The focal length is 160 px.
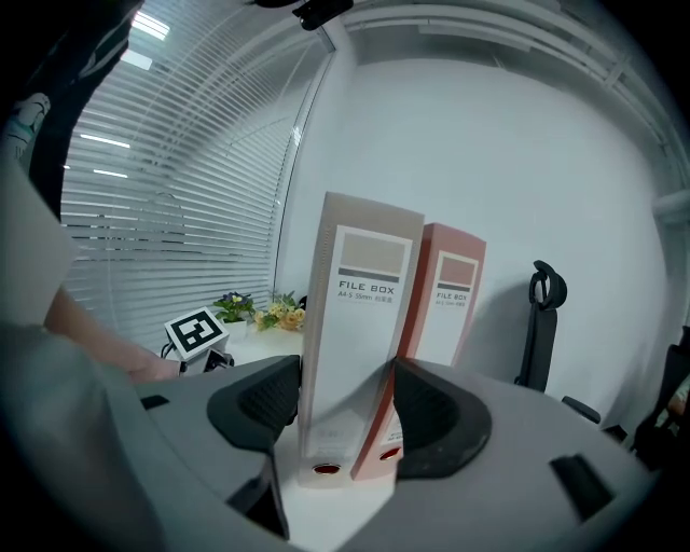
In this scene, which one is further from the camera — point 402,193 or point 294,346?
point 402,193

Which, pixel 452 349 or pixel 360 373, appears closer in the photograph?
pixel 360 373

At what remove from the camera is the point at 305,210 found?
721 mm

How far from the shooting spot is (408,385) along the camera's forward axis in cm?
7.2

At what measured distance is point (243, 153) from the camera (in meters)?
0.422

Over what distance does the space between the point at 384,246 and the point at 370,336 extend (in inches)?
1.86

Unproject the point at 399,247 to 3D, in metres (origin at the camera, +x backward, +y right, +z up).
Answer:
(-0.077, 0.026, 0.014)

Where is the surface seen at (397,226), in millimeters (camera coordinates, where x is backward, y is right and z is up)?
(-75, 24, 24)

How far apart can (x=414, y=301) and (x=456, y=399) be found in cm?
7.0

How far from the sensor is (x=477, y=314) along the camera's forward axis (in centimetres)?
62.6

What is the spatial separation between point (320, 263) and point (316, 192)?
821mm

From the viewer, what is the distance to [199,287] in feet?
1.276

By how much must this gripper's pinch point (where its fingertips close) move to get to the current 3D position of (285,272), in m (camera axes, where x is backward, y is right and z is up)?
(-0.571, -0.258, 0.068)

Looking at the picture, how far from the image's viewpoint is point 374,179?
76.6 centimetres

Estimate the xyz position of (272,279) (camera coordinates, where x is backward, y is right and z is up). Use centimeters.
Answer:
(-64.0, -30.8, -1.7)

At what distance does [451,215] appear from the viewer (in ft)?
2.134

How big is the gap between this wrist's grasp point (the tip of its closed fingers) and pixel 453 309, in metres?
0.091

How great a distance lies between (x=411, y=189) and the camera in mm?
707

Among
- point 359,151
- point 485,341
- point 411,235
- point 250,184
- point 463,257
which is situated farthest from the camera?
point 359,151

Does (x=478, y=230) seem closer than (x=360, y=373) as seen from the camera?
No

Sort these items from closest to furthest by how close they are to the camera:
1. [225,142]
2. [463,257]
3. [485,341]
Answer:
1. [463,257]
2. [225,142]
3. [485,341]

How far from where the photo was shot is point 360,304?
0.079m

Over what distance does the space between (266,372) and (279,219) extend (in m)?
0.658

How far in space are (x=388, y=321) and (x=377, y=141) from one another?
1.021m

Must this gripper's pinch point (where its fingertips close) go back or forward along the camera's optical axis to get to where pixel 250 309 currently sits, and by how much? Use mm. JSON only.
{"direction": "forward", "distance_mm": 343}

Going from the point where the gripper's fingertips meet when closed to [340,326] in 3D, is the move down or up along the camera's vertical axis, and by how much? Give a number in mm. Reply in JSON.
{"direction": "up", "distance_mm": 28}
